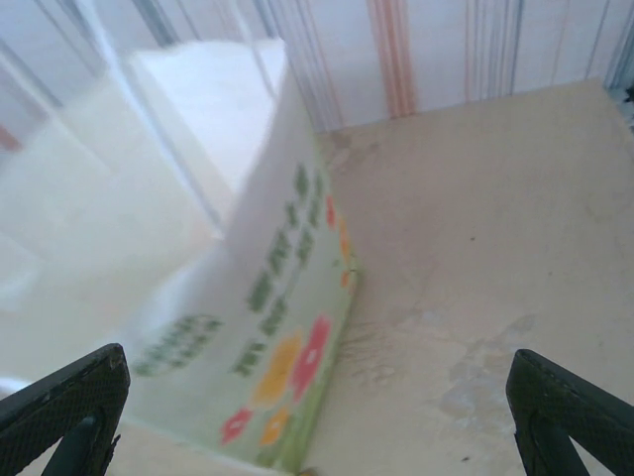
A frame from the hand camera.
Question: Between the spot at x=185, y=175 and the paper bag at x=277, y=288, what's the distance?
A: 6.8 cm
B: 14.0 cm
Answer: B

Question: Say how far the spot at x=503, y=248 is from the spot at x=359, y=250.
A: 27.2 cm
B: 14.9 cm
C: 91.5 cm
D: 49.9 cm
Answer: B

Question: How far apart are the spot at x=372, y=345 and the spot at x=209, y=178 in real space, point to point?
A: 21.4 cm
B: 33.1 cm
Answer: A

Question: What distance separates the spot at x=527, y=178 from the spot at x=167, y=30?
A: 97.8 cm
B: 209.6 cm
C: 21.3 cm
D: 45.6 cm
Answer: D

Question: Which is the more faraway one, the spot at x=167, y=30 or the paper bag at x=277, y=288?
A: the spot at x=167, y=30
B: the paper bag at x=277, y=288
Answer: A

